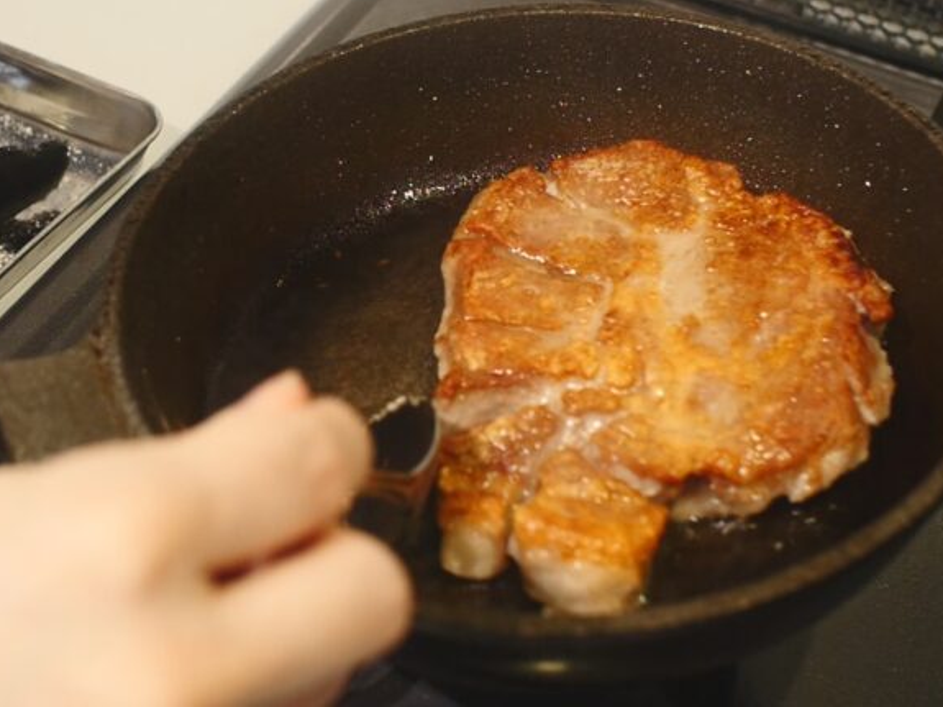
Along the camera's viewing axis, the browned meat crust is 70.4 cm out.
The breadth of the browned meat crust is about 13.0 cm.
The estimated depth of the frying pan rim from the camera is 57.4 cm.
